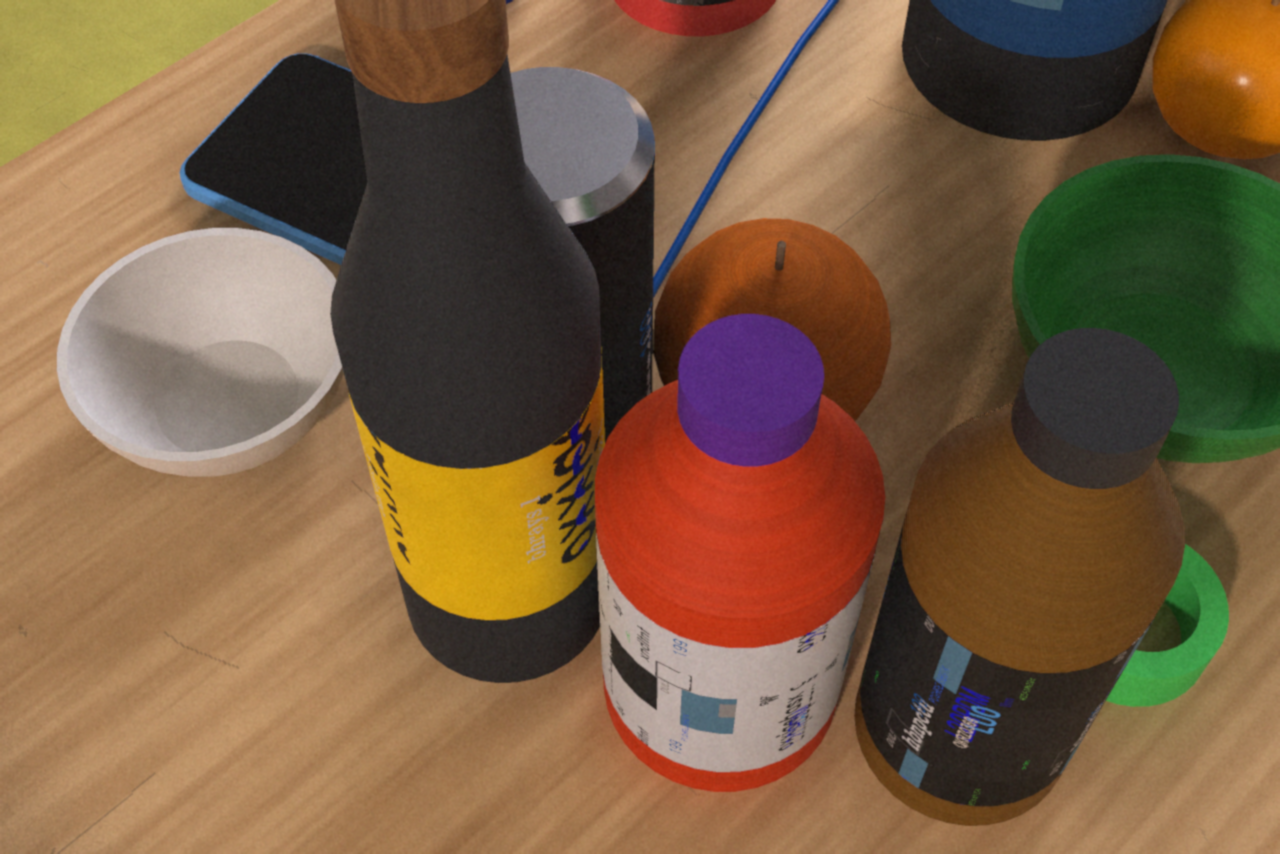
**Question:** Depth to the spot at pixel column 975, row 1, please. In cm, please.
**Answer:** ~53.3 cm

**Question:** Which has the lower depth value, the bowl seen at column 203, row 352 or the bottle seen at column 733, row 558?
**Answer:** The bottle

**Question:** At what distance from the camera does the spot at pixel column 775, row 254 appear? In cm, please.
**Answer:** ~45.7 cm

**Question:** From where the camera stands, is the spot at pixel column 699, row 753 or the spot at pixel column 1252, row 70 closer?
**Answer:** The spot at pixel column 699, row 753

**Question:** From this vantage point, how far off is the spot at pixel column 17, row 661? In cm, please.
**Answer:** ~45.9 cm

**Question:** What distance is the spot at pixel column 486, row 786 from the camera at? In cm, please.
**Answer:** ~43.8 cm

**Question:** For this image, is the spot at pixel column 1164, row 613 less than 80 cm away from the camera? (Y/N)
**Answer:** Y

